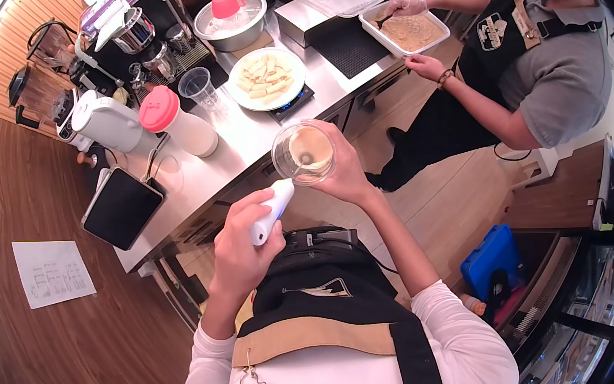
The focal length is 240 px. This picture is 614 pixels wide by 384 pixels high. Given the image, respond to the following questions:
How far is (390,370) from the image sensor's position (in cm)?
16.6

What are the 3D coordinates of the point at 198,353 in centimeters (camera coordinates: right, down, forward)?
(-17.8, 27.3, 29.6)

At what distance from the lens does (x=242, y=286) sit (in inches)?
9.96

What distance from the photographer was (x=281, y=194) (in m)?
0.274

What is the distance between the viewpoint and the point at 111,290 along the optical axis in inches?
22.11

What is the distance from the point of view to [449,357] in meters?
0.160

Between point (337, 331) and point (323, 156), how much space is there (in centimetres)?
28.7

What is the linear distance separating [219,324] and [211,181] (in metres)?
0.460

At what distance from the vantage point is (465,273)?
107.3 centimetres

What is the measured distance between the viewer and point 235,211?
0.227m

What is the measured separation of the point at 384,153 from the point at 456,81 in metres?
0.917

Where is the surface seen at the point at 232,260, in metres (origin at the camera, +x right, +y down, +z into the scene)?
(-0.073, 0.069, 0.220)

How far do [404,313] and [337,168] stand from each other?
21.7cm

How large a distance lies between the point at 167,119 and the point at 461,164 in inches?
63.88

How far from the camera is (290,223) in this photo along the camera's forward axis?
135.2 centimetres

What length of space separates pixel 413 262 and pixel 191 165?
25.07 inches

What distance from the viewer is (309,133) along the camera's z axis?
1.292 feet

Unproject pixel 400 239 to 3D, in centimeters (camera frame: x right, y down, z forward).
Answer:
(15.1, 7.6, 35.3)
